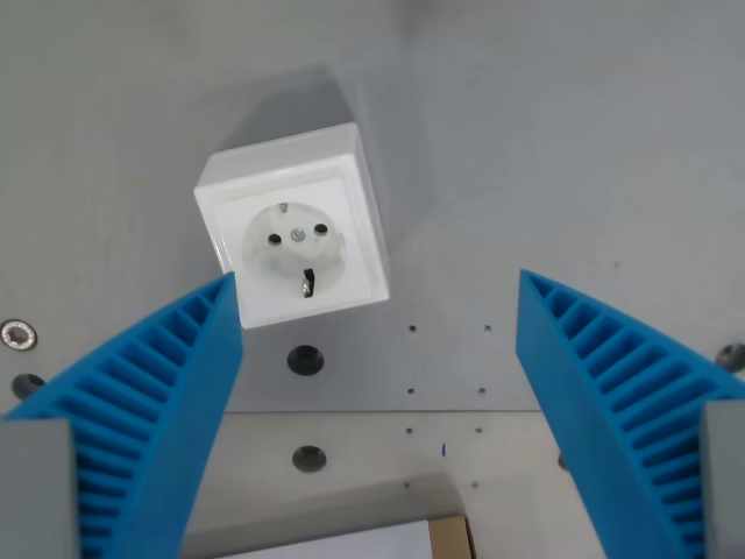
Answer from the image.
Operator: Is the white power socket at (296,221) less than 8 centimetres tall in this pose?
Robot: yes
